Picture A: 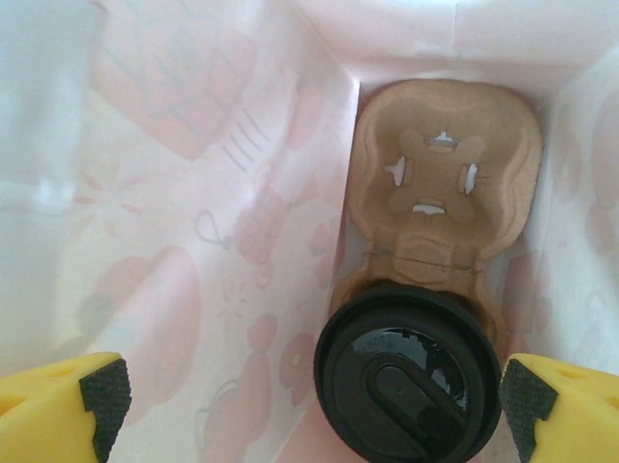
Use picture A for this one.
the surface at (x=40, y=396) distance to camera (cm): 6.7
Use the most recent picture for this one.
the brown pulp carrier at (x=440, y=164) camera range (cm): 24.9
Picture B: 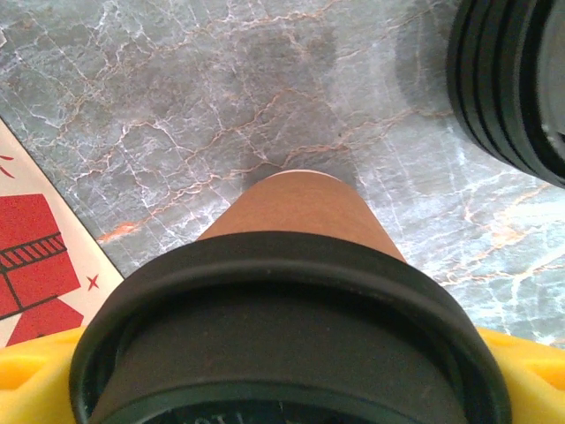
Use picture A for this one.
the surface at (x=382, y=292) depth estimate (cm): 18.1
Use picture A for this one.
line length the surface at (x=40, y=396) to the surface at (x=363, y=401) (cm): 14.1
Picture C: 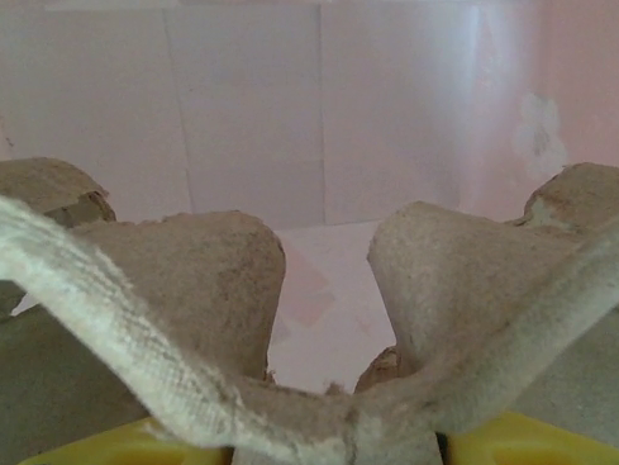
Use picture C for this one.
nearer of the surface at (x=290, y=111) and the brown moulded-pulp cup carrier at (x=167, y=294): brown moulded-pulp cup carrier at (x=167, y=294)
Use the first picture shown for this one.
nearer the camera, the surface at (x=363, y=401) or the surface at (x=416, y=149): surface at (x=363, y=401)
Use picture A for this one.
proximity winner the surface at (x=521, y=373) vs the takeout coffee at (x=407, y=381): surface at (x=521, y=373)
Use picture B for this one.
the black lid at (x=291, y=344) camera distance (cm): 5.2
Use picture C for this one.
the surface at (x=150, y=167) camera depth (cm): 23.7
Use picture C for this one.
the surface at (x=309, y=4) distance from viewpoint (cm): 22.1
